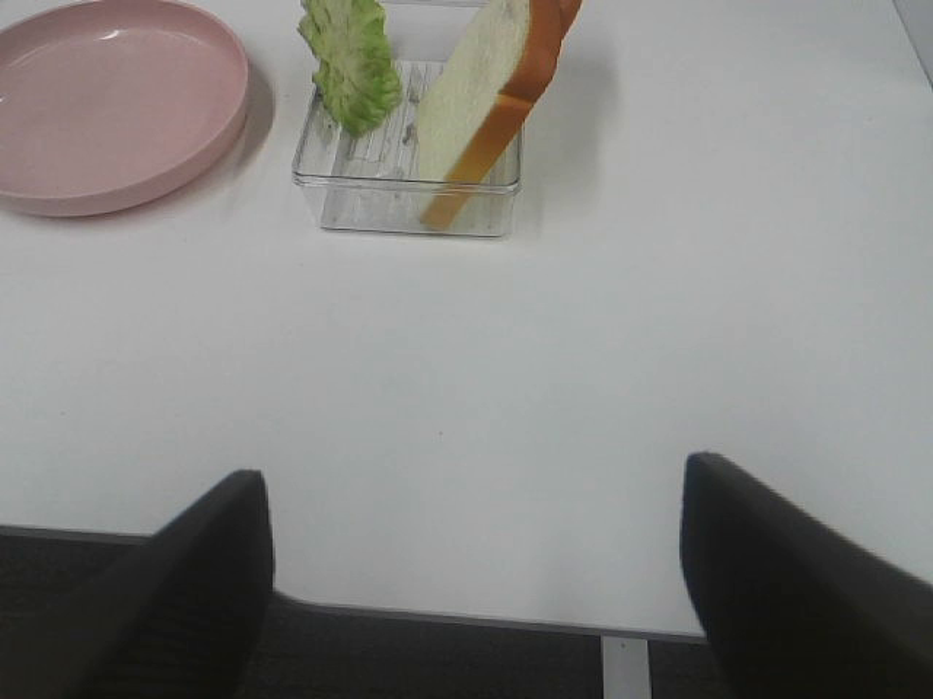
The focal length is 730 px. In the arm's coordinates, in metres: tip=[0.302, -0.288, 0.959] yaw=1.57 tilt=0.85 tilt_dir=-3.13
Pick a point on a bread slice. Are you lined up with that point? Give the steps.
Bread slice: pixel (500, 69)
Going straight down, the gripper lands at: (459, 641)
Error right in the picture ≈ 0.022 m
Error up in the picture ≈ 0.269 m
Picture right, in the arm's axes = (cos(yaw), sin(yaw)) = (cos(1.57), sin(1.57)) = (0.001, 1.000)
Picture up, in the arm's axes = (-sin(yaw), cos(yaw)) = (-1.000, 0.001)
Move = error right · picture right + error up · picture up = 0.022 · (0.001, 1.000) + 0.269 · (-1.000, 0.001) = (-0.269, 0.022) m
Goal = tip + move = (0.302, -0.288) + (-0.269, 0.022) = (0.033, -0.266) m
Distance to move = √((-0.269)² + 0.022²) = 0.270 m
Lined up (within 0.02 m)? 0.270 ≥ 0.02, so no
